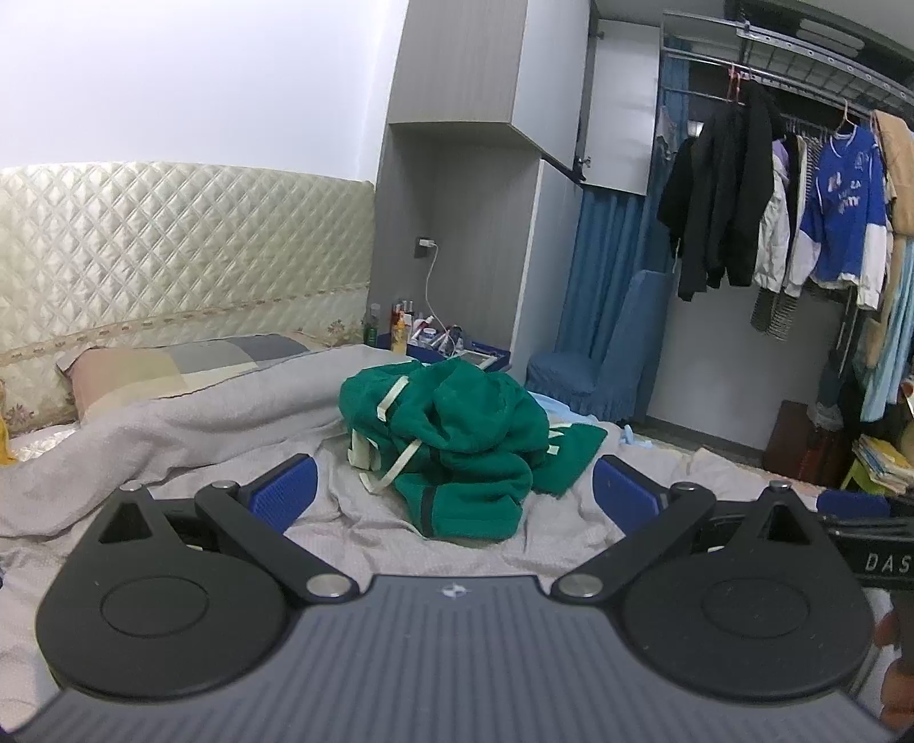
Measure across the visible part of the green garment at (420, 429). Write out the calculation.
Actual span ≈ 38.6 cm
Endpoints: (343, 385), (529, 491)
Apparent span = √((529 - 343)² + (491 - 385)²) = 214 px
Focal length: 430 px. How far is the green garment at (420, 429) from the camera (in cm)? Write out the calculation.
Distance = focal length · actual span / apparent span = 430 · 38.6 / 214 = 77.6 cm
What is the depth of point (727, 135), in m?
1.211
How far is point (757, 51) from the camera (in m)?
1.268
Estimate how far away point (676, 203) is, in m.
1.769
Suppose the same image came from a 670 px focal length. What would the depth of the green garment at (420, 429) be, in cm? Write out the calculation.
Distance = focal length · actual span / apparent span = 670 · 38.6 / 214 = 120.9 cm
